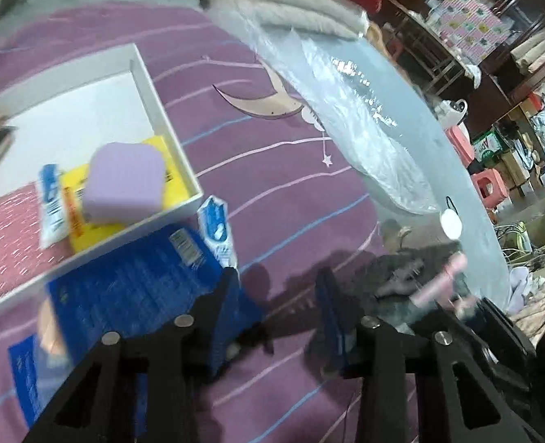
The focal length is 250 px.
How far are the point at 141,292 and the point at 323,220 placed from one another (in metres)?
0.160

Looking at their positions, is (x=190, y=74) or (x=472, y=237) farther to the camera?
(x=472, y=237)

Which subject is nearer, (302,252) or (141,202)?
(141,202)

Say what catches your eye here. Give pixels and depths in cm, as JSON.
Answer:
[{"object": "white tray", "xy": [180, 154], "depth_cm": 16.8}, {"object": "lilac sponge", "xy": [123, 183], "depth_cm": 14.8}, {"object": "blue package", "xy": [136, 289], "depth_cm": 14.0}]

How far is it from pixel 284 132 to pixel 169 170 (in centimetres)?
12.8

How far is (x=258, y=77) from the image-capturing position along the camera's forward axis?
257 mm

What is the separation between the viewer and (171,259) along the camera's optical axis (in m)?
0.164

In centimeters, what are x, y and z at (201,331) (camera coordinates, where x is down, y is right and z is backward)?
(3.7, -2.3, -7.5)

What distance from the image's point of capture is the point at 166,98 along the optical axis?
0.208m

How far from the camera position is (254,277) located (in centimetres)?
18.6

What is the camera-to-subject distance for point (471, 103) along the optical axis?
161.8 centimetres

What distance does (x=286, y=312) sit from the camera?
0.181 m

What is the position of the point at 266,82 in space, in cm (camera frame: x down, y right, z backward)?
(-16.3, -0.7, -26.2)

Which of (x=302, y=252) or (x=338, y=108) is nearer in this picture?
(x=302, y=252)

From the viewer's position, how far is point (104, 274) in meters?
0.137

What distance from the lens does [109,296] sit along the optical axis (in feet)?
0.425

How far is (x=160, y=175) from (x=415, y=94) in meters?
0.966

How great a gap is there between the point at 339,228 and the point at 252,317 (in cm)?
11.9
